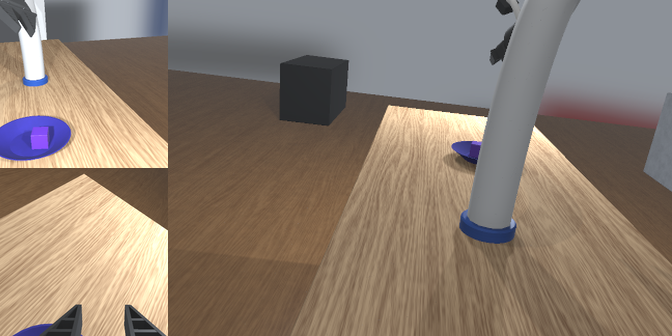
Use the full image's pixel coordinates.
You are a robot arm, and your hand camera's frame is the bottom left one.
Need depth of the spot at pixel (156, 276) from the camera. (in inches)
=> 19.1 in
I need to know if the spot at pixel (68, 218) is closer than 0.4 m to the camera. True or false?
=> False
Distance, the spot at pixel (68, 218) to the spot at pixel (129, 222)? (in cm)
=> 18.4 cm
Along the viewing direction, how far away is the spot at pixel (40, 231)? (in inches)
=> 18.3 in
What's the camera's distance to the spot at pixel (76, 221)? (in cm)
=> 52.1 cm
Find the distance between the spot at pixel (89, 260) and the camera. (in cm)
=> 45.3 cm
